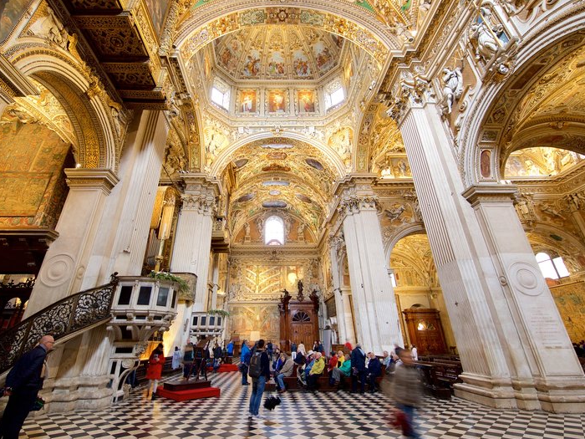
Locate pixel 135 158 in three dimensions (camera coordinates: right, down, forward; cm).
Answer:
(-403, -154, 691)

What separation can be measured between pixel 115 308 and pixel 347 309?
12.4 meters

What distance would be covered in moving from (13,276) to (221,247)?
9748 millimetres

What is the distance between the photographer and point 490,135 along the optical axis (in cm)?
694

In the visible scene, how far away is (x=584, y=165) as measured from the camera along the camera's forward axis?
13.7 metres

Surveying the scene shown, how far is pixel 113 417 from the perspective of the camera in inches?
178

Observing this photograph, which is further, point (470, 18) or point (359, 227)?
point (359, 227)

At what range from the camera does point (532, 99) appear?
7.12m

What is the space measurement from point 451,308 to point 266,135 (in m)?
12.2

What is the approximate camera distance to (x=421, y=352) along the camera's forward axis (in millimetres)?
19480

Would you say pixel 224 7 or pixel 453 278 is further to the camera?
pixel 224 7

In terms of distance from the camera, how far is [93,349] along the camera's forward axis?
524 centimetres

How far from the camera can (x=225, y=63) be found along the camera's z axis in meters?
15.6

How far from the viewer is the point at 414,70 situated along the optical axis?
8.88 m

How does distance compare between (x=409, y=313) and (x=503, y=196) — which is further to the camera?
(x=409, y=313)

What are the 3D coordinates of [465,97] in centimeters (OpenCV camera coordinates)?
(400, -287, 715)

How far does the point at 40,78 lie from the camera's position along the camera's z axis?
204 inches

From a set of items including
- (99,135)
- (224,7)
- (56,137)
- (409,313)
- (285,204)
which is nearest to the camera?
(99,135)

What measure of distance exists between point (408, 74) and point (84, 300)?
10.2 metres

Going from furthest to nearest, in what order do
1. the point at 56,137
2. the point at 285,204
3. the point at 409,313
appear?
the point at 285,204, the point at 409,313, the point at 56,137

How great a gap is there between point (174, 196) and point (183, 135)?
299 centimetres

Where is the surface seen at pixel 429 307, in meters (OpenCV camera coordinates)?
(9.45, 6.21, 20.84)

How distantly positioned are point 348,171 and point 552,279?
12.5 meters
